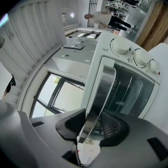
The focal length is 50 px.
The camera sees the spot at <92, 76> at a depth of 11.8 cm.
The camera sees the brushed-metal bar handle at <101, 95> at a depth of 7.2 cm.
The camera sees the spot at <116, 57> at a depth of 9.4 cm.
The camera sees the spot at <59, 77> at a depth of 148.5 cm.
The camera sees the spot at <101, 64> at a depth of 11.6 cm.
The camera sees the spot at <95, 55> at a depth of 10.8 cm.
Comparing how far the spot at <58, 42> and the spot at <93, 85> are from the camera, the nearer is the spot at <93, 85>.
